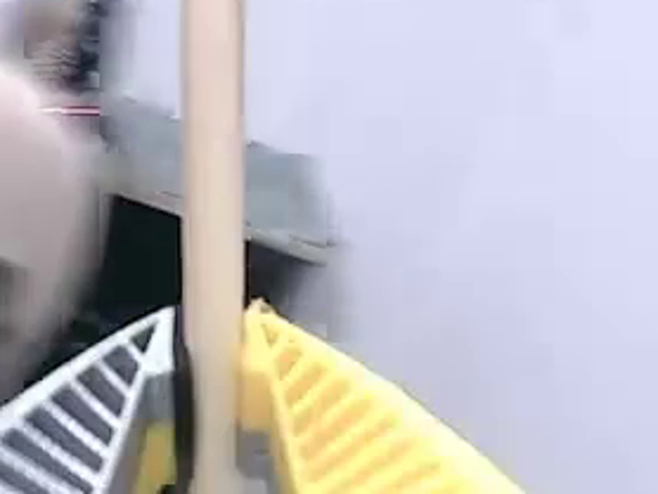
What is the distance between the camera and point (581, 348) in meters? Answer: Looks like 1.25 m.
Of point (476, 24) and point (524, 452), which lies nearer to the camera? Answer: It's point (524, 452).
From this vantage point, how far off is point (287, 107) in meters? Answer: Somewhere near 2.01 m.
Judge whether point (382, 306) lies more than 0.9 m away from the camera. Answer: Yes
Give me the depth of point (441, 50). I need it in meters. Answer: The camera is 1.66 m from point (441, 50).
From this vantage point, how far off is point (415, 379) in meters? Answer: Maybe 1.56 m.
